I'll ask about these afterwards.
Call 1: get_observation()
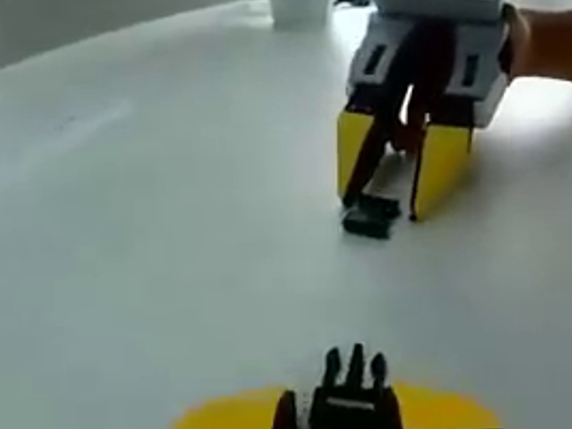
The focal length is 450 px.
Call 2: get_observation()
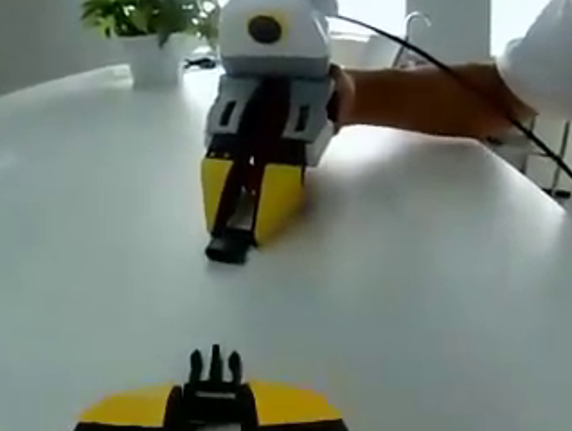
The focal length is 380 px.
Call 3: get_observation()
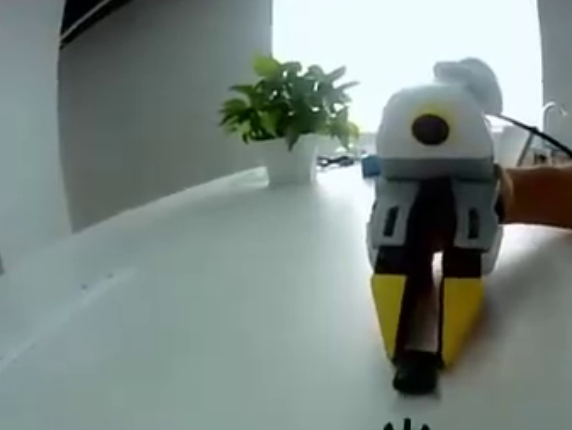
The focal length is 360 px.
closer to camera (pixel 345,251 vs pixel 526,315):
pixel 526,315
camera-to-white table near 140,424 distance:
164mm
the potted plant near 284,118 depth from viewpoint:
832mm
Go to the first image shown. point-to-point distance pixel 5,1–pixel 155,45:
2655mm
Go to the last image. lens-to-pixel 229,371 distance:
200mm
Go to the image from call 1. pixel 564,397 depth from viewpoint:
119mm
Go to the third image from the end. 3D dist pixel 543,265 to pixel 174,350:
158mm
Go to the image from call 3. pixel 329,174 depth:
1062mm
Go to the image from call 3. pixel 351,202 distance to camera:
616mm
